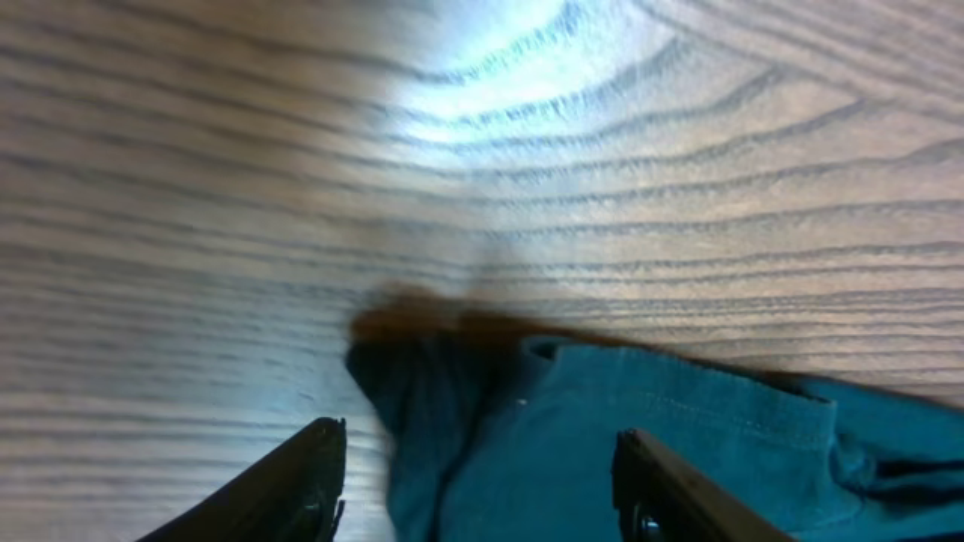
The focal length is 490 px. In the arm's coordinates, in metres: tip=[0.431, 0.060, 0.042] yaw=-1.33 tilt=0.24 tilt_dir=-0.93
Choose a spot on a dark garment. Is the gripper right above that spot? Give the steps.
Dark garment: pixel (835, 453)
Going straight down, the gripper lands at: (449, 349)
Offset right in the image: about 0.138 m
Offset up in the image: about -0.055 m
Image right, in the arm's axes = (cos(yaw), sin(yaw)) = (cos(-1.33), sin(-1.33)) = (0.238, -0.971)
Image up, in the arm's axes = (-sin(yaw), cos(yaw)) = (0.971, 0.238)
Move = offset right * image right + offset up * image up = 0.138 * (0.238, -0.971) + (-0.055) * (0.971, 0.238) = (-0.021, -0.147) m
Goal = tip + move = (0.431, 0.060) + (-0.021, -0.147) = (0.410, -0.087) m
Distance to move = sqrt((-0.021)^2 + (-0.147)^2) = 0.148 m
Lined up (within 0.02 m)? 0.148 >= 0.02, so no
